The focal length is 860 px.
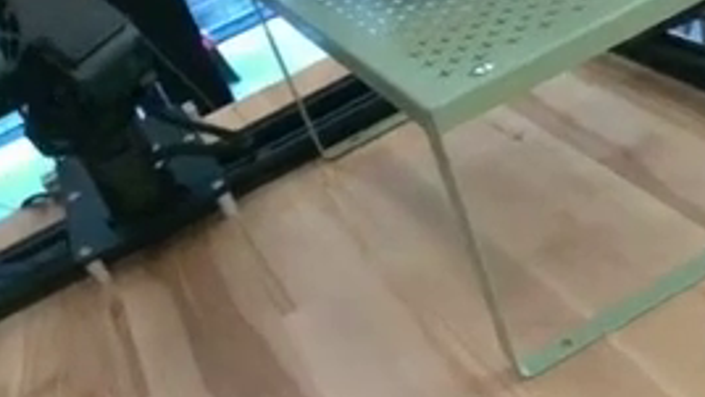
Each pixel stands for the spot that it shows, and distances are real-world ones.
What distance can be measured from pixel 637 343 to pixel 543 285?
2.88 inches

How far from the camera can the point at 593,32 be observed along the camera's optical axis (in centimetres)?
34.4

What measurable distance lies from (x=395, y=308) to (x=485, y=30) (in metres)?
0.179

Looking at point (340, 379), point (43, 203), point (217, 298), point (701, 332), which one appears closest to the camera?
point (701, 332)

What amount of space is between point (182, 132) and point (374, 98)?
15.9 cm

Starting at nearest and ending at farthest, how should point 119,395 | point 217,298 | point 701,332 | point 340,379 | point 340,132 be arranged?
point 701,332 → point 340,379 → point 119,395 → point 217,298 → point 340,132

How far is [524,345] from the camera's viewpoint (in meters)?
0.426

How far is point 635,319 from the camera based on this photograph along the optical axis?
0.414 m

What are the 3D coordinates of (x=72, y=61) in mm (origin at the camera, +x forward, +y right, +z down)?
(583, -181, -87)

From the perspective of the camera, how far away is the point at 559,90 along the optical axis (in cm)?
63.7

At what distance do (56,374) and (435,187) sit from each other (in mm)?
277

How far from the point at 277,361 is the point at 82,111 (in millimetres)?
235

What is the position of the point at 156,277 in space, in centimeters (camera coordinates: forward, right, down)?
(61.5, -13.8, 5.7)

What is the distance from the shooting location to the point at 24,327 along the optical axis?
623 millimetres

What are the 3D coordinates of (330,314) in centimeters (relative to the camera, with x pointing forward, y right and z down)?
(50.7, -1.2, 6.9)

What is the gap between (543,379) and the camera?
402mm

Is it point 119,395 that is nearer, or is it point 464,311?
point 464,311

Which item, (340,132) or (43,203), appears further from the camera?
(43,203)

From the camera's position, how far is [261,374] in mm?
481

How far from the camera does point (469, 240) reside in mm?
370

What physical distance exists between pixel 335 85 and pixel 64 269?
0.262 meters

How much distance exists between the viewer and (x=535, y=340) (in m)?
0.427

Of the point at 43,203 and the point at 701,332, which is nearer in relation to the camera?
the point at 701,332
